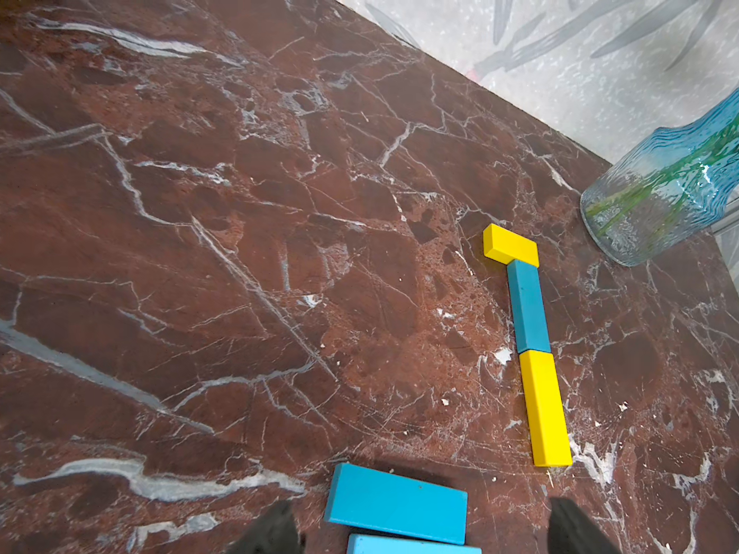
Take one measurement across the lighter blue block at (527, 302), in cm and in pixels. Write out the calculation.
True size ~ 8.8 cm
Opposite edges: (522, 261), (534, 350)
Size in the image = sqrt((534 - 522)**2 + (350 - 261)**2) = 90 px
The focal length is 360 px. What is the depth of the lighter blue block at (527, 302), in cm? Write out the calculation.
Depth = focal length * true size / size in the image = 360 * 8.8 / 90 = 35.2 cm
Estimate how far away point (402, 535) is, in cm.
21.5
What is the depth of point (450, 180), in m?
0.382
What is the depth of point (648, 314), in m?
0.471
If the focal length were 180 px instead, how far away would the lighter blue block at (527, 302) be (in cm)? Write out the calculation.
Depth = focal length * true size / size in the image = 180 * 8.8 / 90 = 17.6 cm
